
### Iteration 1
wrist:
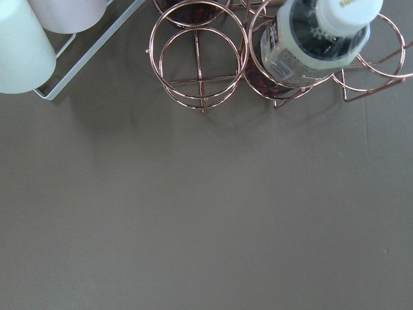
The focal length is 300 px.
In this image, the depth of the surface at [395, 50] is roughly 37.4 centimeters.
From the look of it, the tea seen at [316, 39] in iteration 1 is 20.6 centimeters from the camera.

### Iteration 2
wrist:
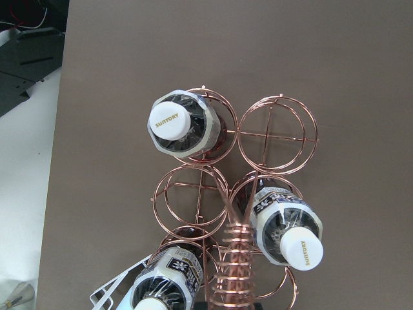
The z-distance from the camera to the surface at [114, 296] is 45.8 centimeters.
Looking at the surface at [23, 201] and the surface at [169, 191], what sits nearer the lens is the surface at [169, 191].
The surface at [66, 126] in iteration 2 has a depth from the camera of 46.4 centimeters.
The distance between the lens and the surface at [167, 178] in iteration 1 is 37.3 centimeters.
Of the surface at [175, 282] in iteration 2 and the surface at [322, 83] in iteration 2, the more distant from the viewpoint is the surface at [322, 83] in iteration 2.
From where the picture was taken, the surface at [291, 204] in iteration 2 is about 28.9 centimeters away.
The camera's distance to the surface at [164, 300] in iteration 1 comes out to 37.3 centimeters.
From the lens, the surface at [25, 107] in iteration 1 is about 37.1 centimeters away.
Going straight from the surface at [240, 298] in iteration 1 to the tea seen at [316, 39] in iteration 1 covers 30.9 centimeters.
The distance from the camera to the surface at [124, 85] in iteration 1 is 37.2 centimeters.
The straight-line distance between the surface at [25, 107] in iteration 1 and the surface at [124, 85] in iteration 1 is 12.6 centimeters.
